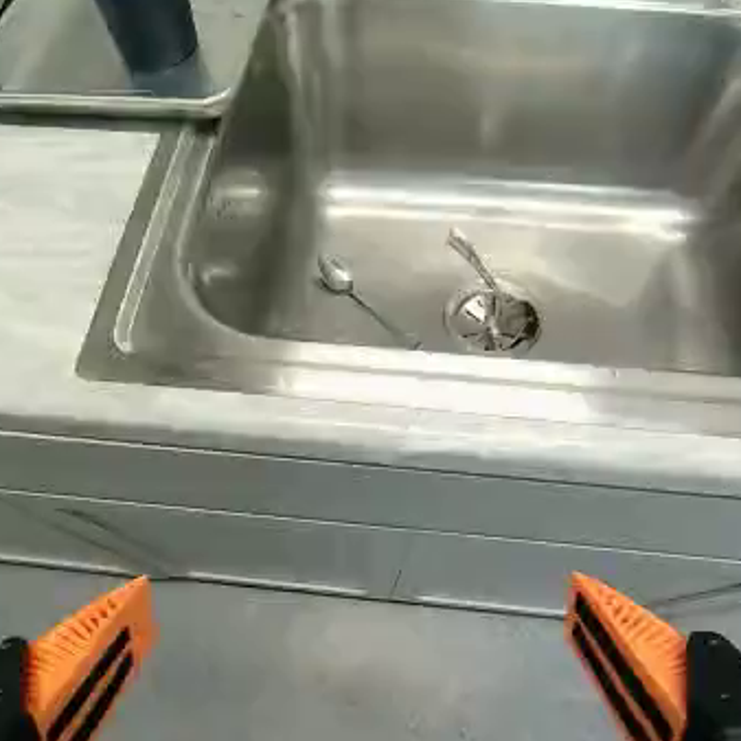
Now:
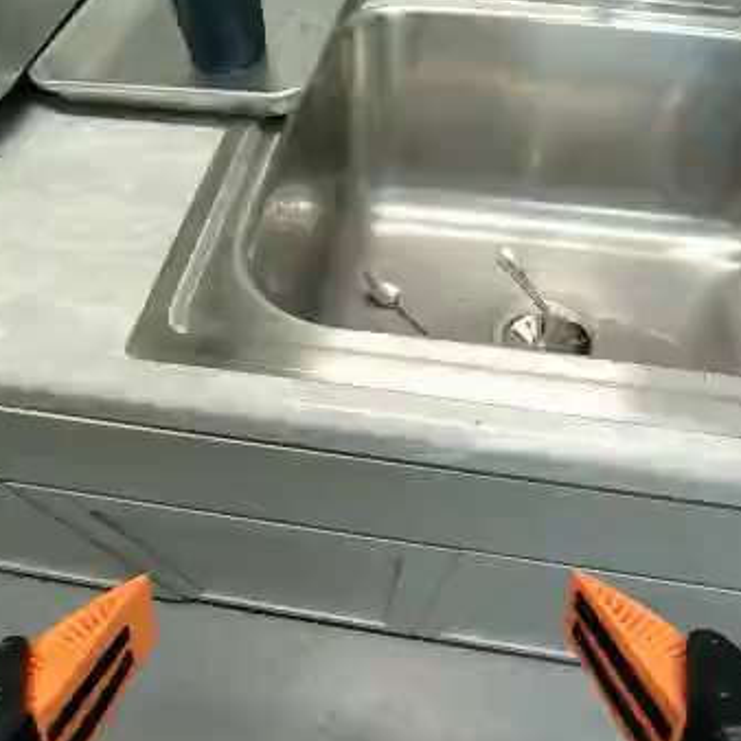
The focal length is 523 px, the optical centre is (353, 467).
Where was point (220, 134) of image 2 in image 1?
[155, 139]
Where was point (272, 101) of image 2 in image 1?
[205, 106]
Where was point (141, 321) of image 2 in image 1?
[88, 341]
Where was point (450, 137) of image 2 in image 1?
[394, 117]
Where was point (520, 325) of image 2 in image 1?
[472, 304]
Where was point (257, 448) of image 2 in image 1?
[218, 455]
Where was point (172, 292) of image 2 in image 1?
[116, 310]
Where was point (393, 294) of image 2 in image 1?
[346, 281]
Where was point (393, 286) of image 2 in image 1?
[345, 272]
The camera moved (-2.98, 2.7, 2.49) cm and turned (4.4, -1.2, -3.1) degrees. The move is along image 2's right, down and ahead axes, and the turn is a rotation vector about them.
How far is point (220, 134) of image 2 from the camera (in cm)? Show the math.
Match in image 1: (155, 139)
Lens distortion: small
Corrected for the turn = (155, 139) rotated by (-4.4, 1.2, 3.1) degrees = (192, 185)
Parallax in y = 185 - 134 = 51 px
Pixels from centre = 185 - 467 = -282 px
Depth = (focal length * move down - pixels from centre * move ahead) / parallax = (523 * 2.7 - (-282) * 2.49) / 51 = (1412.1 - (-702.18)) / 51 = 2114.28 / 51 = 41.5 cm
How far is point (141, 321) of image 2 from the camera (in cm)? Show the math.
Match in image 1: (88, 341)
Lens distortion: small
Corrected for the turn = (88, 341) rotated by (-4.4, 1.2, 3.1) degrees = (112, 370)
Parallax in y = 370 - 321 = 49 px
Pixels from centre = 370 - 467 = -97 px
Depth = (focal length * move down - pixels from centre * move ahead) / parallax = (523 * 2.7 - (-97) * 2.49) / 49 = (1412.1 - (-241.53)) / 49 = 1653.63 / 49 = 33.7 cm
